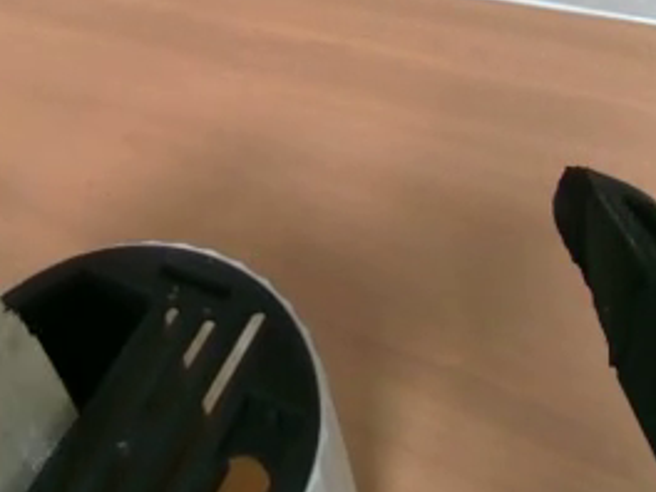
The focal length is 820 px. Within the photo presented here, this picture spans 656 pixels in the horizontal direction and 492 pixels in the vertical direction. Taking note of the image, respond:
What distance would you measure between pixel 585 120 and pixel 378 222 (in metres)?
0.171

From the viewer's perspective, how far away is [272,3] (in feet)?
2.514

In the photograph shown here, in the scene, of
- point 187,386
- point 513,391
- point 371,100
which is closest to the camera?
point 187,386

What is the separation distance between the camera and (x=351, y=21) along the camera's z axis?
2.412 ft

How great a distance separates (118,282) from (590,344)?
316 mm

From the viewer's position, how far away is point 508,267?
0.549 m

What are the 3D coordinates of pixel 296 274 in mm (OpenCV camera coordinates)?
(-23, 19, 565)

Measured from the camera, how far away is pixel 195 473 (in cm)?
25.7

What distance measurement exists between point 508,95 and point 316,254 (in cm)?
20.3

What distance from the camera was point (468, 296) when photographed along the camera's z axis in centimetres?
53.9

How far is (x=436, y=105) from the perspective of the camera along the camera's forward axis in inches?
25.80

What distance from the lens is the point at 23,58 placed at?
0.763 metres

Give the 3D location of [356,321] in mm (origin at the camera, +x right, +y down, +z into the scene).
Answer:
(16, 48, 535)

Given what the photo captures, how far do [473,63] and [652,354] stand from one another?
600 millimetres

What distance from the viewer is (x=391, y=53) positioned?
702mm

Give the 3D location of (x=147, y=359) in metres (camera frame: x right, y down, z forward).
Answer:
(-0.063, 0.039, 0.280)

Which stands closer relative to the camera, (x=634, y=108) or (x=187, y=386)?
(x=187, y=386)

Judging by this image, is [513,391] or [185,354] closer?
[185,354]

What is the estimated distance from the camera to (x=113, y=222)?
2.009 ft

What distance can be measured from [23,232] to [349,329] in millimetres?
272

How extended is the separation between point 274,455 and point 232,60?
52.2cm

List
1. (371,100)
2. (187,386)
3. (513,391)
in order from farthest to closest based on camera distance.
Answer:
(371,100), (513,391), (187,386)
